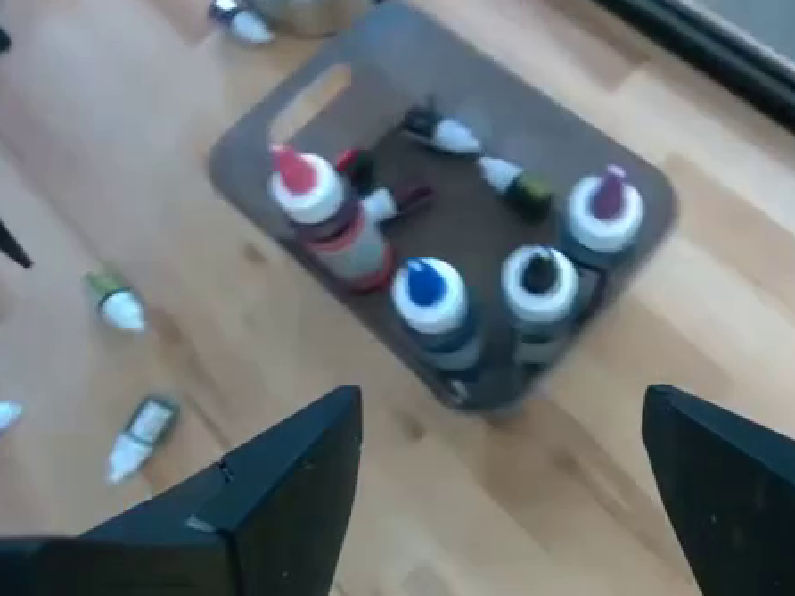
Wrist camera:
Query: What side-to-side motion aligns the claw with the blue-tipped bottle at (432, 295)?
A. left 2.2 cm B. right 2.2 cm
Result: A
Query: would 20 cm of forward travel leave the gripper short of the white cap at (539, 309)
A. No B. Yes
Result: A
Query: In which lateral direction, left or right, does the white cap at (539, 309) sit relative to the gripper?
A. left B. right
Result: B
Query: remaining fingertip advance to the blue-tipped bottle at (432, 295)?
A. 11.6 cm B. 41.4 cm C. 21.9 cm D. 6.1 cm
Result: A
